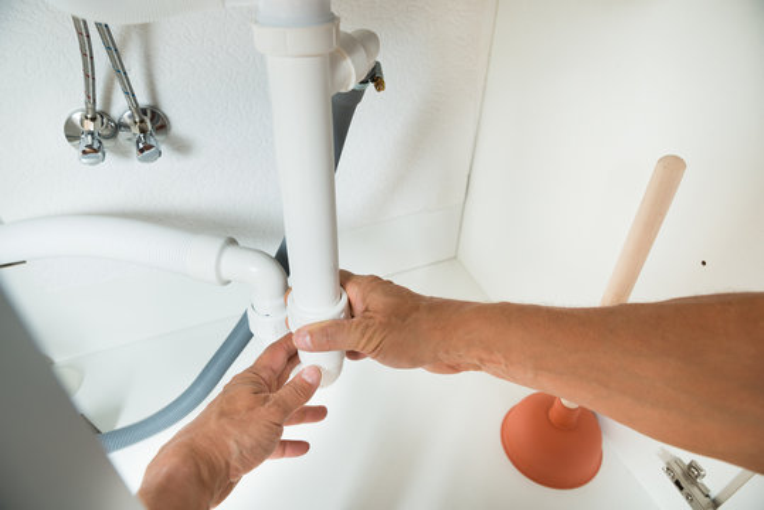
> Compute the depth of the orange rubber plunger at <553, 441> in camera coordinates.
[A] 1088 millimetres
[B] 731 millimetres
B
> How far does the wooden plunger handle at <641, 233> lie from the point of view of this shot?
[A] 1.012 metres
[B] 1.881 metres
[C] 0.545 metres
C
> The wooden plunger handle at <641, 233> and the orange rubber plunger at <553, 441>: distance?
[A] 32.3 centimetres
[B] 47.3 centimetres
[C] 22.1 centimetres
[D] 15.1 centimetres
A
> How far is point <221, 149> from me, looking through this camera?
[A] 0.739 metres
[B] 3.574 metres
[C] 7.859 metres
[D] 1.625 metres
A
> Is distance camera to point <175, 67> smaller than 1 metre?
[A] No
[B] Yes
B
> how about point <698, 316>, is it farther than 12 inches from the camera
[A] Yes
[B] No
A
